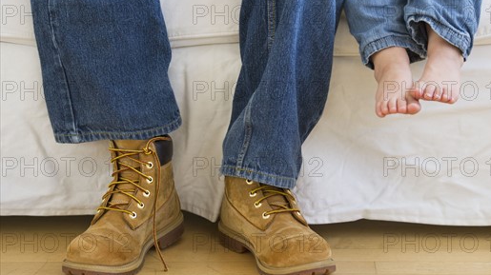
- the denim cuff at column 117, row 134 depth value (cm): 172
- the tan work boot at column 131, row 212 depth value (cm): 171
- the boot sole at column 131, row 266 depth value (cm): 168
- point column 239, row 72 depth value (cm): 177
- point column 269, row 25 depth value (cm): 172
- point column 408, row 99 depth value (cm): 166
